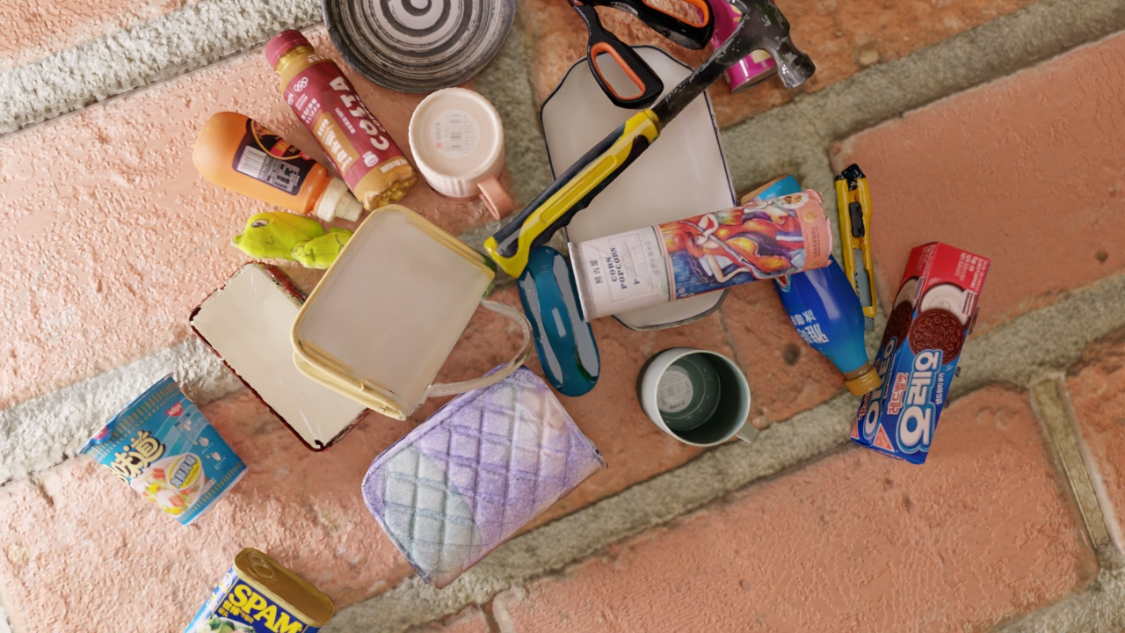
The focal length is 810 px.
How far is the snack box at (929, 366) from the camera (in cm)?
77.4
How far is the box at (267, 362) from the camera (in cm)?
71.5
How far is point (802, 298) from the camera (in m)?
0.728
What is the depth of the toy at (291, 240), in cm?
72.2
